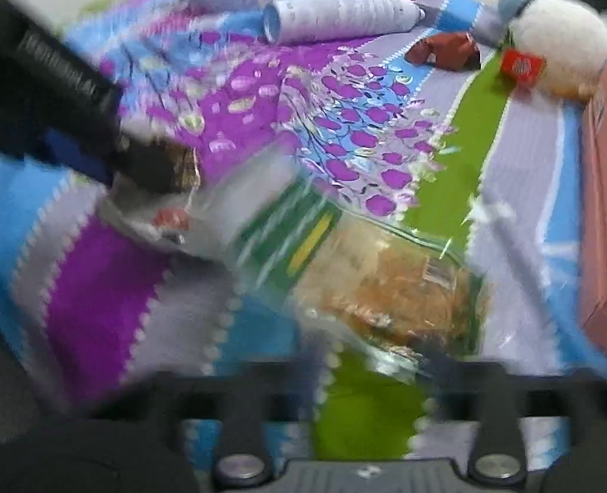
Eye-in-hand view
The distance from the camera to pixel <107, 169> is 188 mm.
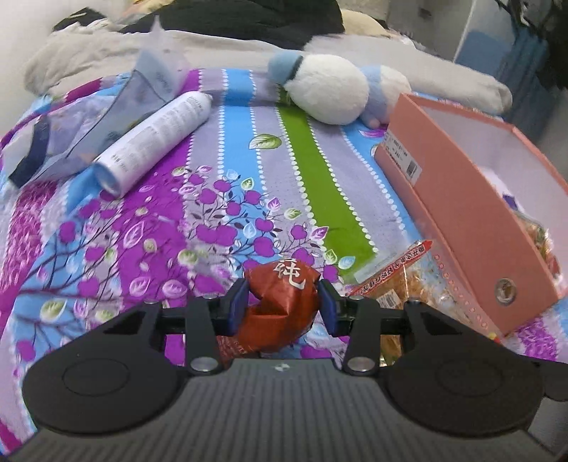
The distance from the camera to pixel <490, 80> is 756 mm.
